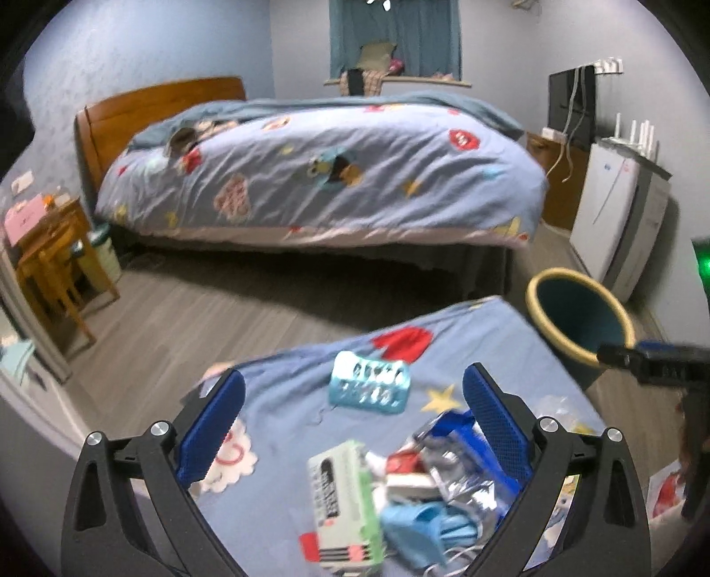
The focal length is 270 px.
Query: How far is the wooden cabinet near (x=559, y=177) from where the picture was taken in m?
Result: 1.065 metres
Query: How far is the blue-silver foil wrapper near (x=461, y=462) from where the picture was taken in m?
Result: 0.199 metres
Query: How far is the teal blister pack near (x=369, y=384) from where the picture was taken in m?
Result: 0.329 metres
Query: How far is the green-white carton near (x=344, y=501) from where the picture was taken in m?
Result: 0.192 metres
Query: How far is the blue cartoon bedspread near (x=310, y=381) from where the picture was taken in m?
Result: 0.340 metres
